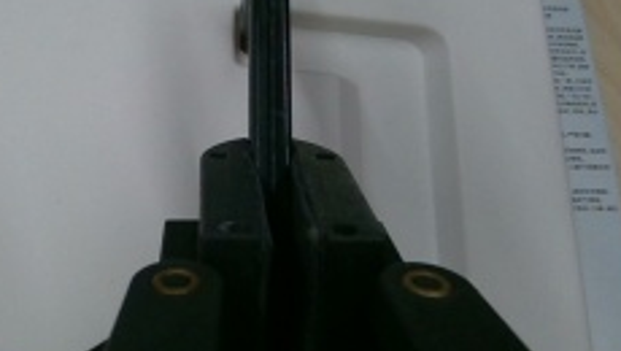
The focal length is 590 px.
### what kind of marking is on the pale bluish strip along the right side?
lines of small dark print

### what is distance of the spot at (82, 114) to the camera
~4.7 inches

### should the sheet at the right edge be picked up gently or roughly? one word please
gently

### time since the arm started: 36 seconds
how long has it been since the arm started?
36 seconds

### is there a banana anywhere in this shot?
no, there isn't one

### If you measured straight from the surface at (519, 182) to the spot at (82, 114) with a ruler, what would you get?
~4.0 inches

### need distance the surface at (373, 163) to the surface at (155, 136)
~2.1 inches

